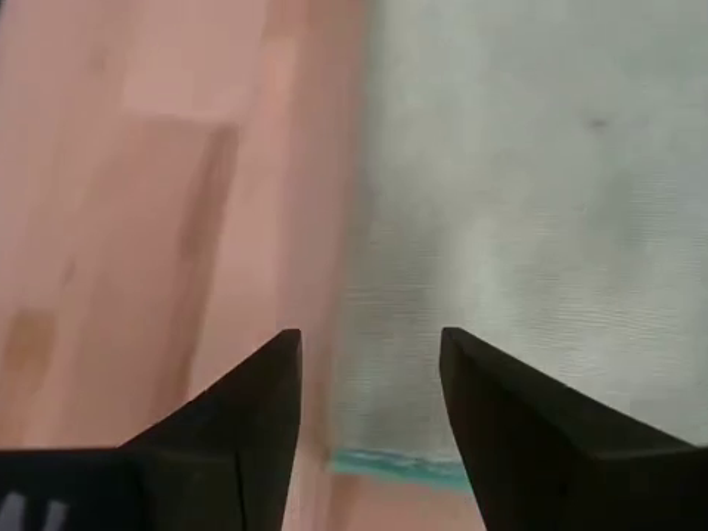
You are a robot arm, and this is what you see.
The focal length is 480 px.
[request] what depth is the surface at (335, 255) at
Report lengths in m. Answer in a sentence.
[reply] The estimated depth of the surface at (335, 255) from the camera is 0.15 m.
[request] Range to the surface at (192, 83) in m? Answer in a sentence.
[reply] In this image, the depth of the surface at (192, 83) is roughly 0.16 m.
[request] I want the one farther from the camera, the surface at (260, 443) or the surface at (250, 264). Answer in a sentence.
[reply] Of the surface at (260, 443) and the surface at (250, 264), the one with the larger depth is the surface at (250, 264).
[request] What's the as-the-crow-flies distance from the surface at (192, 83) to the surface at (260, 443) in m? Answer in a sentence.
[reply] Going straight from the surface at (192, 83) to the surface at (260, 443) covers 0.13 m.
